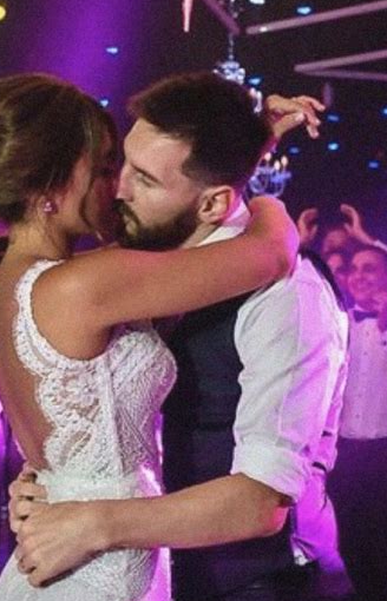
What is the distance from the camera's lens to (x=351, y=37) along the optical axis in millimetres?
11023

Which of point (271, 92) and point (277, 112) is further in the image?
point (271, 92)

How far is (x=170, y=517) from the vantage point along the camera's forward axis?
191cm

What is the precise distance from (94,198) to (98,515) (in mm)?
538

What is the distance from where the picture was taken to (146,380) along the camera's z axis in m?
2.00

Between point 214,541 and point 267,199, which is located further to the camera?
point 267,199

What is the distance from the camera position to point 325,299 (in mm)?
2115

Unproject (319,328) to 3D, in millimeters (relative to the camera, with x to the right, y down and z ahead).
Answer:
(211, 47, 2054)

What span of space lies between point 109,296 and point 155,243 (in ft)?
0.97

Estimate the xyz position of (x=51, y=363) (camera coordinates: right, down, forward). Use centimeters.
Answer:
(-23, 10, 195)

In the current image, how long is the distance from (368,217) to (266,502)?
57.6 feet

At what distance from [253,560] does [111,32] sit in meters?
9.36

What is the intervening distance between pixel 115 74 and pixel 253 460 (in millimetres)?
10839

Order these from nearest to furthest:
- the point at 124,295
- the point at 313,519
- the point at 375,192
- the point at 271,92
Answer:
1. the point at 124,295
2. the point at 313,519
3. the point at 271,92
4. the point at 375,192

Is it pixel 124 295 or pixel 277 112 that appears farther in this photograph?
pixel 277 112

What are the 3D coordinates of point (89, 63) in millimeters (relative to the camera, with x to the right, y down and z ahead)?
(-1043, -2374, 12124)

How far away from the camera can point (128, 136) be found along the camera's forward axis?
214cm

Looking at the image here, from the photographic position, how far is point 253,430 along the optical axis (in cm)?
199

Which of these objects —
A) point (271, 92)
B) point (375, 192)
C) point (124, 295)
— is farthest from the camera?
point (375, 192)

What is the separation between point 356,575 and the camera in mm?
5552

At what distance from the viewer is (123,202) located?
2.13 m

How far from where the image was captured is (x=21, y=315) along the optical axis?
6.42 feet

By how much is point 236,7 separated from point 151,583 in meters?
7.93
